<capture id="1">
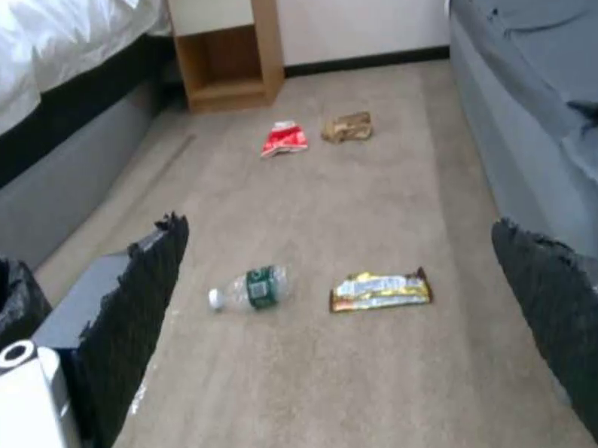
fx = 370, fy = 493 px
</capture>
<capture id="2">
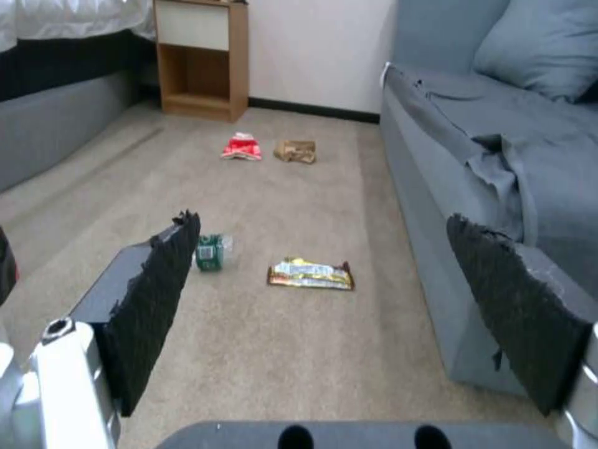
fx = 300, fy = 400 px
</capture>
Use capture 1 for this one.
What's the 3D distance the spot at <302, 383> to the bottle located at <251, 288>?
The distance separating the spot at <302, 383> and the bottle located at <251, 288> is roughly 19.8 cm.
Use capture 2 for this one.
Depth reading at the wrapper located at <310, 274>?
Measured from the camera, the wrapper located at <310, 274> is 76.0 cm away.
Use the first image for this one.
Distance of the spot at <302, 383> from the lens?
Relative to the camera, the spot at <302, 383> sits at a depth of 65.4 cm.
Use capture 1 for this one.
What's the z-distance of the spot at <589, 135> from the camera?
The depth of the spot at <589, 135> is 44.6 cm.
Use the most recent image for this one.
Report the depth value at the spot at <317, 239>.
The range from the camera to the spot at <317, 239> is 88.3 cm.
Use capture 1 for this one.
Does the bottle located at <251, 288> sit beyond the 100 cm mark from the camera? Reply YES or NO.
NO
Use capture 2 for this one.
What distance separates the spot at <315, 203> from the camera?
Along the camera's viewing axis, the spot at <315, 203> is 104.2 cm out.
